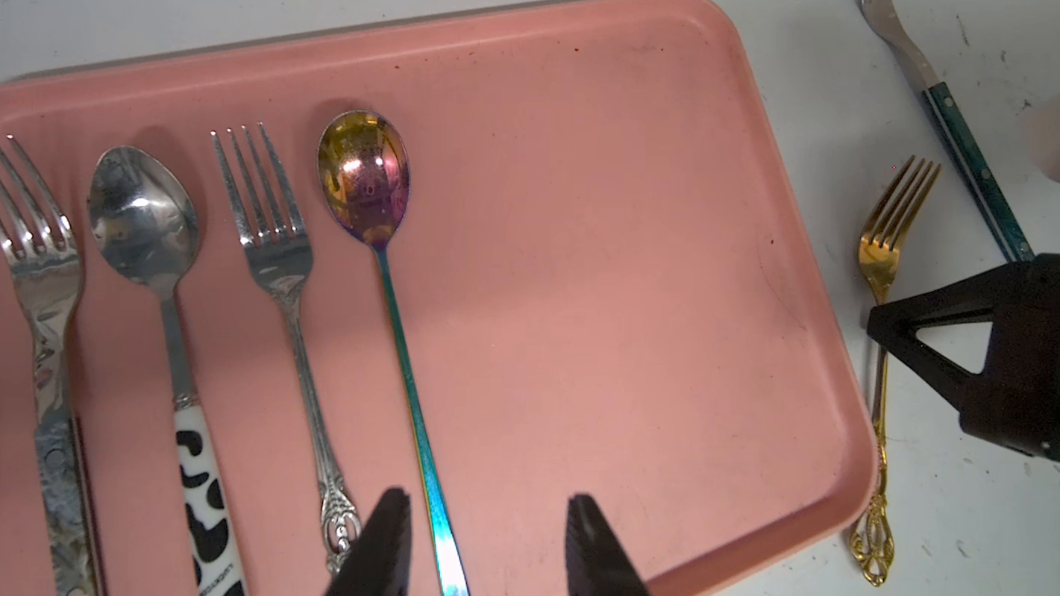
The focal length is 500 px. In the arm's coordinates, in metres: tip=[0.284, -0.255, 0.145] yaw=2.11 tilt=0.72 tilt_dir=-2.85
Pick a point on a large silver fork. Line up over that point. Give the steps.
Large silver fork: pixel (36, 242)
Where the gripper would land: (429, 418)
Offset right in the image: about -0.160 m
Offset up in the image: about 0.068 m
Image right, in the arm's axes = (cos(yaw), sin(yaw)) = (cos(2.11), sin(2.11)) = (-0.513, 0.858)
Image up, in the arm's axes = (-sin(yaw), cos(yaw)) = (-0.858, -0.513)
Move = offset right * image right + offset up * image up = -0.160 * (-0.513, 0.858) + 0.068 * (-0.858, -0.513) = (0.024, -0.172) m
Target = tip + move = (0.284, -0.255) + (0.024, -0.172) = (0.308, -0.427) m
Length of the move = sqrt(0.024^2 + (-0.172)^2) = 0.174 m
Lined up already (within 0.02 m)? 0.174 >= 0.02, so no
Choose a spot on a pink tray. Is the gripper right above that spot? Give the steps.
Pink tray: pixel (633, 363)
Where the gripper would land: (429, 418)
Offset right in the image: about 0.099 m
Offset up in the image: about 0.021 m
Image right, in the arm's axes = (cos(yaw), sin(yaw)) = (cos(2.11), sin(2.11)) = (-0.513, 0.858)
Image up, in the arm's axes = (-sin(yaw), cos(yaw)) = (-0.858, -0.513)
Move = offset right * image right + offset up * image up = 0.099 * (-0.513, 0.858) + 0.021 * (-0.858, -0.513) = (-0.069, 0.074) m
Target = tip + move = (0.284, -0.255) + (-0.069, 0.074) = (0.215, -0.181) m
Length of the move = sqrt((-0.069)^2 + 0.074^2) = 0.101 m
Lined up (within 0.02 m)? 0.101 >= 0.02, so no
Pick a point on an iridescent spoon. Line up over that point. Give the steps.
Iridescent spoon: pixel (360, 146)
Where the gripper would land: (429, 418)
Offset right in the image: about -0.034 m
Offset up in the image: about 0.107 m
Image right, in the arm's axes = (cos(yaw), sin(yaw)) = (cos(2.11), sin(2.11)) = (-0.513, 0.858)
Image up, in the arm's axes = (-sin(yaw), cos(yaw)) = (-0.858, -0.513)
Move = offset right * image right + offset up * image up = -0.034 * (-0.513, 0.858) + 0.107 * (-0.858, -0.513) = (-0.074, -0.084) m
Target = tip + move = (0.284, -0.255) + (-0.074, -0.084) = (0.210, -0.339) m
Length of the move = sqrt((-0.074)^2 + (-0.084)^2) = 0.112 m
Lined up already (within 0.02 m)? 0.112 >= 0.02, so no
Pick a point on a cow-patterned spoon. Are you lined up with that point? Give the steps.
Cow-patterned spoon: pixel (141, 211)
Where the gripper would land: (429, 418)
Offset right in the image: about -0.117 m
Offset up in the image: about 0.078 m
Image right, in the arm's axes = (cos(yaw), sin(yaw)) = (cos(2.11), sin(2.11)) = (-0.513, 0.858)
Image up, in the arm's axes = (-sin(yaw), cos(yaw)) = (-0.858, -0.513)
Move = offset right * image right + offset up * image up = -0.117 * (-0.513, 0.858) + 0.078 * (-0.858, -0.513) = (-0.007, -0.140) m
Target = tip + move = (0.284, -0.255) + (-0.007, -0.140) = (0.277, -0.395) m
Length of the move = sqrt((-0.007)^2 + (-0.140)^2) = 0.140 m
Lined up (within 0.02 m)? 0.140 >= 0.02, so no
